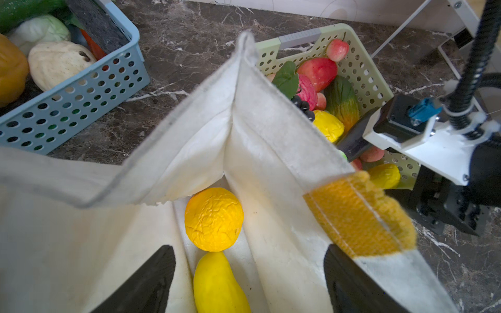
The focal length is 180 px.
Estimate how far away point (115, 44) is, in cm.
22.6
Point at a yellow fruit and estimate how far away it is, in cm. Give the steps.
Location: (214, 212)
Opposite edges: (184, 219), (243, 219)
Size in the image = 243 - 184 = 59 px
True size ~ 6.8 cm
Distance = focal length * true size / size in the image = 180 * 6.8 / 59 = 20.7 cm
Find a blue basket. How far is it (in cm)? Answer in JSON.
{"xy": [44, 122], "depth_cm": 20.7}
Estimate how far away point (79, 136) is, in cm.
25.5
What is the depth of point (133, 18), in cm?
32.1
